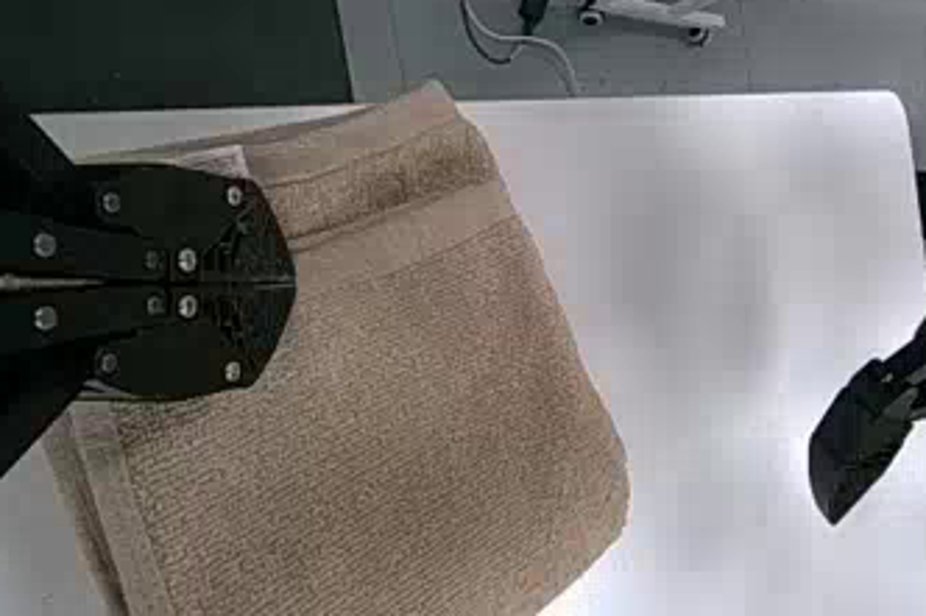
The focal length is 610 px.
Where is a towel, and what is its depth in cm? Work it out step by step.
Position in the image: (394, 483)
Endpoints: (45, 446), (568, 329)
Span in the image = √((568 - 45)² + (446 - 329)²) = 536 px
True span ≈ 19.8 cm
Depth = focal length × true span / span in the image = 610 × 19.8 / 536 = 22.5 cm
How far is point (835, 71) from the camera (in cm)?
216.4
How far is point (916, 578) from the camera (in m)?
0.549
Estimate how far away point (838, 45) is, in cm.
218.3
